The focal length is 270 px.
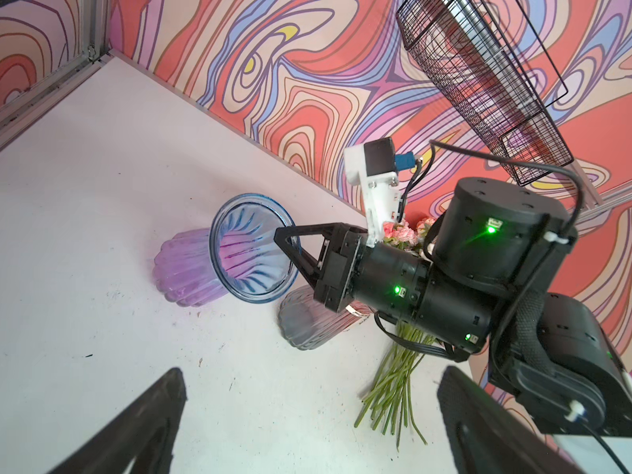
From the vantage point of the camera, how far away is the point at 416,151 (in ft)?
2.293

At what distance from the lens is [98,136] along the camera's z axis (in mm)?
427

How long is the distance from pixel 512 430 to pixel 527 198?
0.163m

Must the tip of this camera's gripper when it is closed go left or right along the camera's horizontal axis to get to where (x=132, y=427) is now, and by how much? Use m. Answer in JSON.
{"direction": "left", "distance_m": 0.047}

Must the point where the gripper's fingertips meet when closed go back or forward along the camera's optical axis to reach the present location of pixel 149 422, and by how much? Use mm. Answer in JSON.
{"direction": "back", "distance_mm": 17}

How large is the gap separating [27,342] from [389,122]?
714mm

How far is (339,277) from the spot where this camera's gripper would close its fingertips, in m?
0.133

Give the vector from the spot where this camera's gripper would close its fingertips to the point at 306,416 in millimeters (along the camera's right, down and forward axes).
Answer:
(-14, 227, 346)

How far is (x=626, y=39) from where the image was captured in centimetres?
50.0

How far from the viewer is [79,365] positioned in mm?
304

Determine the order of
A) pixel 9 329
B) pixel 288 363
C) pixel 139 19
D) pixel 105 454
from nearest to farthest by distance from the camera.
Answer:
pixel 105 454
pixel 9 329
pixel 288 363
pixel 139 19

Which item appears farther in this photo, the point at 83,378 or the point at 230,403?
the point at 230,403

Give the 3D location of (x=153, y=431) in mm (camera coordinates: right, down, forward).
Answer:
(-50, 55, 81)

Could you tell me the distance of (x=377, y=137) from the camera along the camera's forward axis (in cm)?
67.2

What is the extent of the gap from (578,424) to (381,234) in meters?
0.174

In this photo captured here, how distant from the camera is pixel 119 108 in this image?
474 mm

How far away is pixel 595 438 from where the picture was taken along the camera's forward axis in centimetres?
17.9

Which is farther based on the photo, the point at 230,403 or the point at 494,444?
the point at 230,403

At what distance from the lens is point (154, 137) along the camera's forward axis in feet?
1.614

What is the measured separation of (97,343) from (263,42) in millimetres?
556

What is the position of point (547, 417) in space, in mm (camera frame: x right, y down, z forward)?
(155, 113, 181)

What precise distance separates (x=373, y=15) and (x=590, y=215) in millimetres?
799

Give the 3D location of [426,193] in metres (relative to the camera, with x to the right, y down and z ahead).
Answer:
(0.333, -0.123, 0.798)

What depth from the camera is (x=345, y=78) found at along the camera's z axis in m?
0.574

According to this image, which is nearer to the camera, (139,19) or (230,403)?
(230,403)

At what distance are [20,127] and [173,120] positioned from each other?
0.223 meters

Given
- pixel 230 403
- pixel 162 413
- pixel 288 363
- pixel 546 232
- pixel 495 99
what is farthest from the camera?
pixel 495 99
